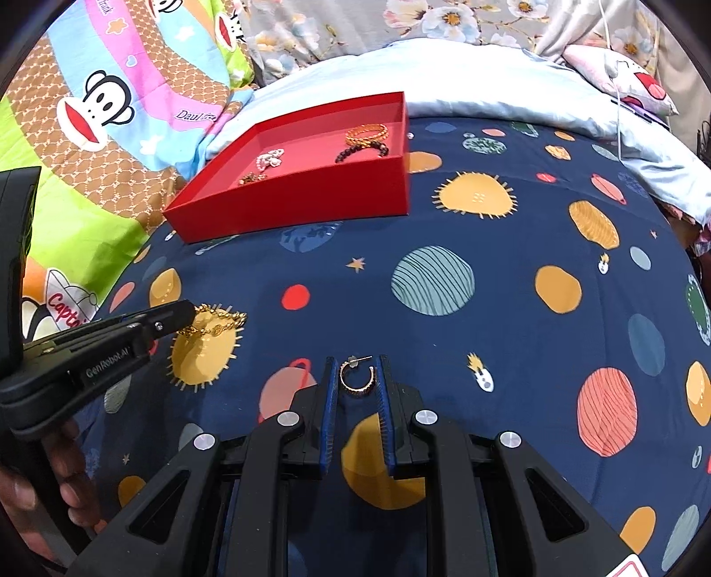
[request] Check the photo: how much farther is the red tray located at (302, 199) than the surface at (329, 533) in centimeters? Return JSON.
[reply] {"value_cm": 10.6}
[request] Is it more than 30 cm from the camera to the surface at (372, 187)? Return JSON.
[reply] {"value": false}
[request] Relative to the camera, is the surface at (239, 208) farther off than the pale blue pillow located at (467, 75)? Return JSON.
[reply] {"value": false}
[request] How far into the scene is the surface at (485, 119), counting from the camera in centimeters? Return JSON.
[reply] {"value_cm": 30.3}
[request] Is the surface at (454, 212) more in the foreground than the surface at (520, 92)? Return JSON.
[reply] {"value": true}
